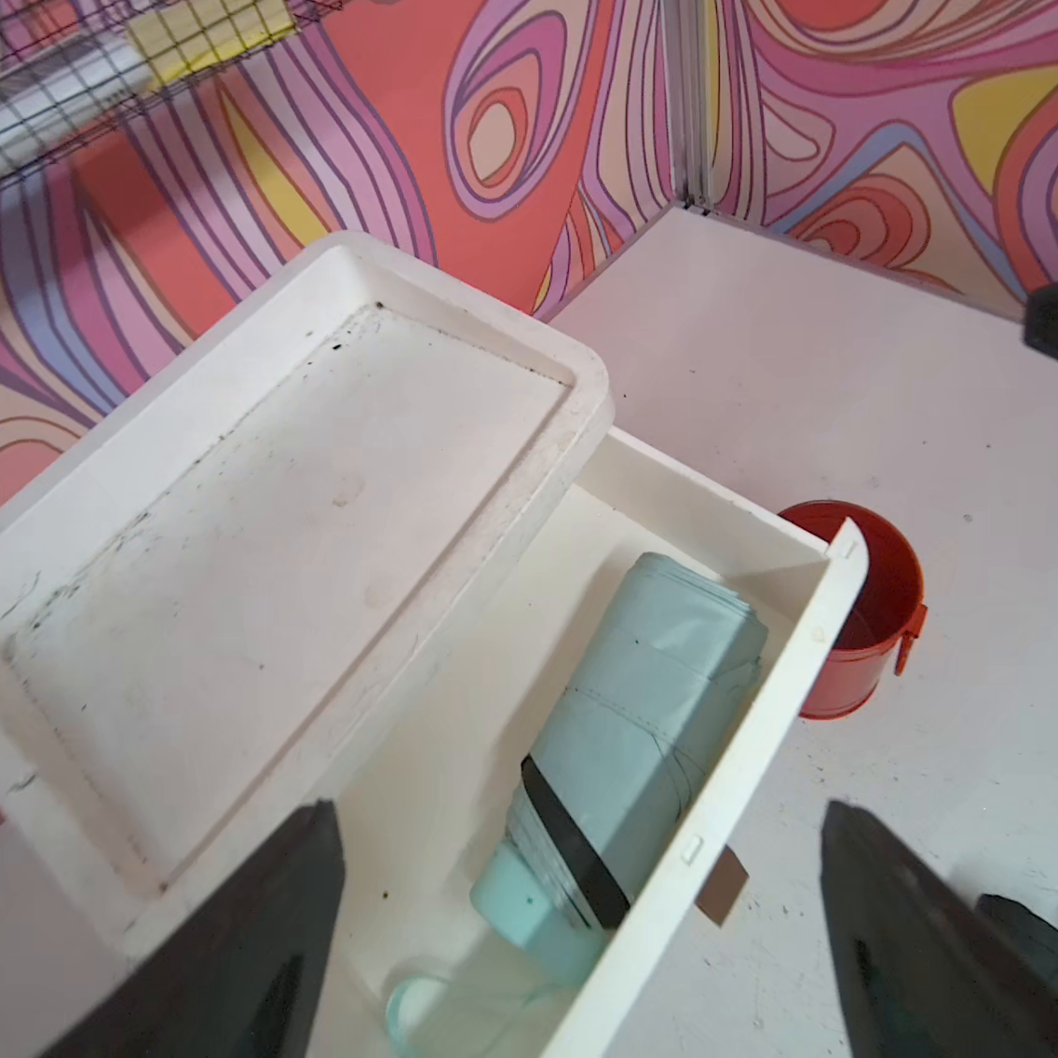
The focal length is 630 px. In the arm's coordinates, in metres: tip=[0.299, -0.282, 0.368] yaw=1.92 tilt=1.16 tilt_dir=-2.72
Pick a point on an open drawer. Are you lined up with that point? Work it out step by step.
Open drawer: at (741, 762)
Going straight down, the gripper lands at: (647, 941)
Offset right in the image ≈ 0.036 m
Offset up in the image ≈ 0.047 m
Image right, in the arm's axes = (cos(yaw), sin(yaw)) = (cos(1.92), sin(1.92)) = (-0.342, 0.940)
Image up, in the arm's axes = (-sin(yaw), cos(yaw)) = (-0.940, -0.342)
Move = offset right × image right + offset up × image up = 0.036 × (-0.342, 0.940) + 0.047 × (-0.940, -0.342) = (-0.056, 0.018) m
New position = tip + move = (0.299, -0.282) + (-0.056, 0.018) = (0.243, -0.264) m
Distance to move = √((-0.056)² + 0.018²) = 0.059 m
Lined up (within 0.02 m)? 0.059 ≥ 0.02, so no
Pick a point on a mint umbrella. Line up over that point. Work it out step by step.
Mint umbrella: at (630, 713)
Going straight down, the gripper lands at: (647, 941)
Offset right in the image ≈ -0.003 m
Offset up in the image ≈ 0.076 m
Image right, in the arm's axes = (cos(yaw), sin(yaw)) = (cos(1.92), sin(1.92)) = (-0.342, 0.940)
Image up, in the arm's axes = (-sin(yaw), cos(yaw)) = (-0.940, -0.342)
Move = offset right × image right + offset up × image up = -0.003 × (-0.342, 0.940) + 0.076 × (-0.940, -0.342) = (-0.070, -0.029) m
New position = tip + move = (0.299, -0.282) + (-0.070, -0.029) = (0.229, -0.311) m
Distance to move = √((-0.070)² + (-0.029)²) = 0.076 m
Lined up before the move (within 0.02 m)? 0.076 ≥ 0.02, so no
